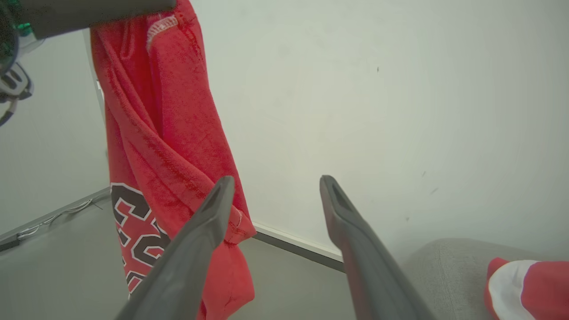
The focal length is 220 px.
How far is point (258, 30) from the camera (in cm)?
51.1
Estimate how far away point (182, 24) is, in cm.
14.7
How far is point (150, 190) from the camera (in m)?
0.15
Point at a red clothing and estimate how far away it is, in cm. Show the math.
Pixel: (170, 158)
Edge pixels: (110, 179), (230, 154)
Span in pixels = sqrt((230 - 110)^2 + (179 - 154)^2) = 123 px
Real span: about 9.3 cm
Distance = focal length * real span / span in pixels = 220 * 9.3 / 123 = 16.6 cm
